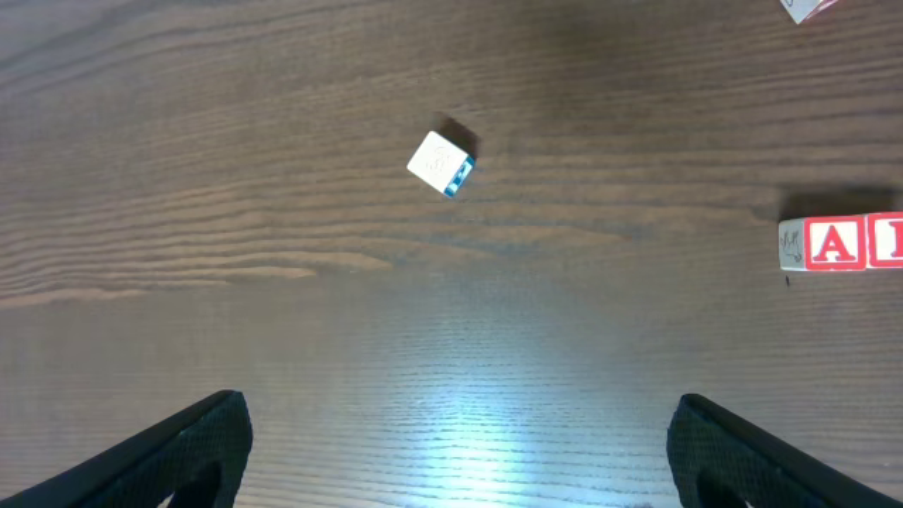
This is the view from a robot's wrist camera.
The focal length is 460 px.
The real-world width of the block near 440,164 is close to 37 millimetres.
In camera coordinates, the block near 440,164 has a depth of 296 millimetres.
